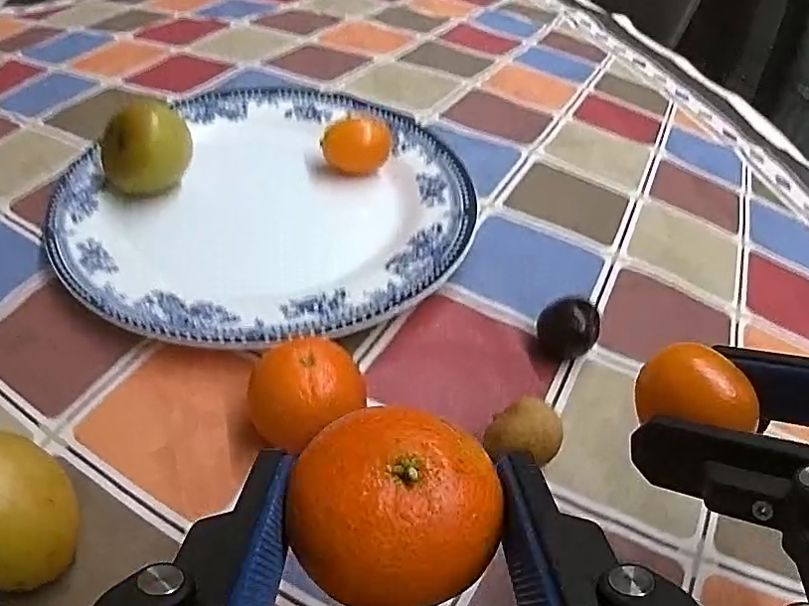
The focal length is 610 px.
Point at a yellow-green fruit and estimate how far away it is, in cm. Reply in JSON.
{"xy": [6, 517], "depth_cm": 13.6}
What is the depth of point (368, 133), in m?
0.315
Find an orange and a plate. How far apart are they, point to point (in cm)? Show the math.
Orange: pixel (393, 499), depth ≈ 9.4 cm
Plate: pixel (265, 248), depth ≈ 27.6 cm
Gap across the image ≈ 8.3 cm
Depth gap = 27.6 - 9.4 = 18.2 cm
Total distance = sqrt(gap across the image^2 + depth gap^2) = sqrt(8.3^2 + 18.2^2) = 20.0 cm
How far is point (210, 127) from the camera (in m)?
0.345
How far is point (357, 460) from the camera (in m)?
0.098
